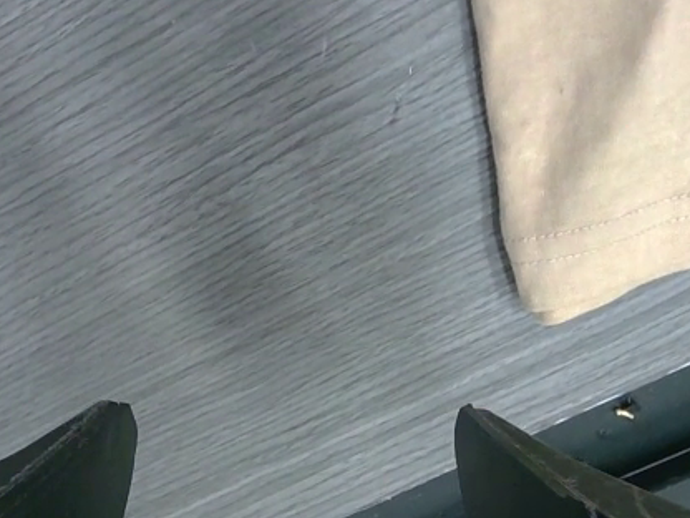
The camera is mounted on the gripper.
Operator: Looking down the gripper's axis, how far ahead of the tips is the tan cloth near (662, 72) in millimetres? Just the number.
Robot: 81
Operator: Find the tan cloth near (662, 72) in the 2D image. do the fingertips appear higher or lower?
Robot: lower
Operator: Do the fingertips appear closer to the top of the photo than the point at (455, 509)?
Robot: yes
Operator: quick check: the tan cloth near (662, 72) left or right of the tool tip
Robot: right
